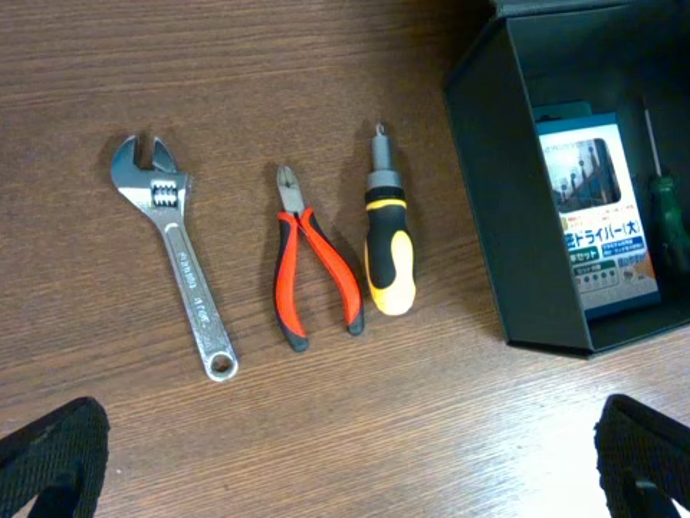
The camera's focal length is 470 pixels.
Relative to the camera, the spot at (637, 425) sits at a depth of 81 mm.
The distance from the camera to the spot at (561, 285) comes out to 240 mm.
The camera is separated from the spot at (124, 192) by 266 mm.
